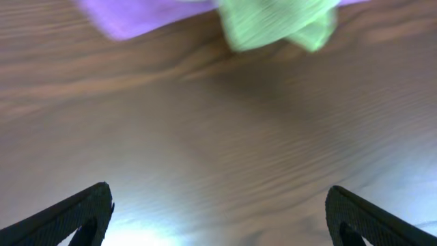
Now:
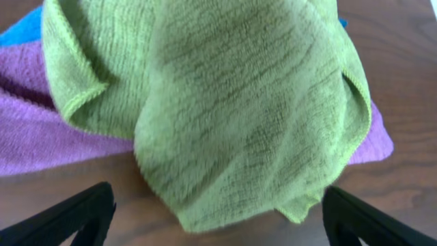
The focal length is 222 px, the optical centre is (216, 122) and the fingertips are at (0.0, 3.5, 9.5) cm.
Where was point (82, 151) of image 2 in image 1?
[166, 17]
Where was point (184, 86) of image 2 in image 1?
out of view
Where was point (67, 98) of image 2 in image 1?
out of view
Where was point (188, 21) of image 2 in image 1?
out of view
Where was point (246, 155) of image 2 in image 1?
out of view
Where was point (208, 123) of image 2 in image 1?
out of view
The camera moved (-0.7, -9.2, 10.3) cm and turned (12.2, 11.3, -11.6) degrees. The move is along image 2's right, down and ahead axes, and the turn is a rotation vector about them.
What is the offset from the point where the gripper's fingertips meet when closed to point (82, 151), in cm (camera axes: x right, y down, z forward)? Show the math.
Same point in image 1: (166, 17)
Lens distortion: small
With the camera's turn undone = (166, 17) rotated by (-12.2, -11.3, 11.6) degrees = (141, 54)
Disparity in y = 54 − 151 = -97 px
Pixels from centre = 54 − 122 = -68 px
Depth = (focal length × move down − pixels from centre × move ahead) ÷ disparity = (222 × (-9.2) − (-68) × 10.3) ÷ (-97) = (-2042.4 − (-700.4)) ÷ (-97) = -1342 ÷ (-97) = 13.8 cm
Right of the camera = (x − centre x) × depth ÷ focal length = (82 − 216) × 13.8 ÷ 222 = -8.3 cm
Down from the camera = (y − centre y) × depth ÷ focal length = (151 − 122) × 13.8 ÷ 222 = 1.8 cm
Offset = (right, down, depth) − fingertips = (-8.3, 1.8, 13.8) − (0.0, 3.5, 9.5) = (-8.3, -1.7, 4.3) cm
Between the fingers? no
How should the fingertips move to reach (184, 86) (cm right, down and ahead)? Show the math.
Same point in image 1: out of view, so can't triangulate
Estimated depth ≈ 10.6 cm
Right of the camera = (x − centre x) × depth ÷ focal length = (184 − 216) × 10.6 ÷ 222 = -1.5 cm
Down from the camera = (y − centre y) × depth ÷ focal length = (86 − 122) × 10.6 ÷ 222 = -1.7 cm
Offset = (right, down, depth) − fingertips = (-1.5, -1.7, 10.6) − (0.0, 3.5, 9.5) = (-1.5, -5.2, 1.1) cm
Between the fingers? no
